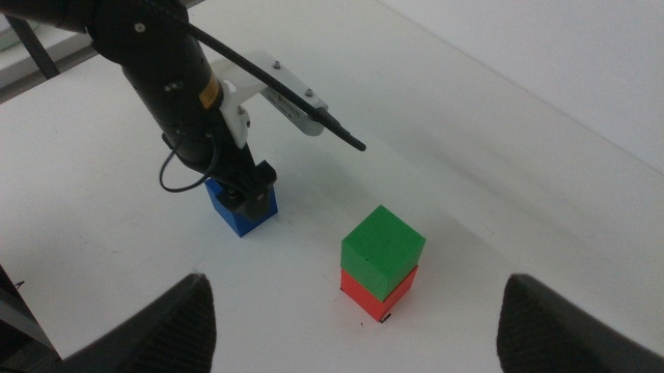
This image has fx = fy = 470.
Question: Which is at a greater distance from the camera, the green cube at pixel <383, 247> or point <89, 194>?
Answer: point <89, 194>

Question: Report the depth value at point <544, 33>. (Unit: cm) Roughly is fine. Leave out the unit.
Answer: 56

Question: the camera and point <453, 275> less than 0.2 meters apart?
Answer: Nope.

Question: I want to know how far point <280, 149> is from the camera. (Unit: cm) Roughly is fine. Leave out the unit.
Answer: 56

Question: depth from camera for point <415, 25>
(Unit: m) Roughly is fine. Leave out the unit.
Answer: 0.69

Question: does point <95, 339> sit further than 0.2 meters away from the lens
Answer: Yep.

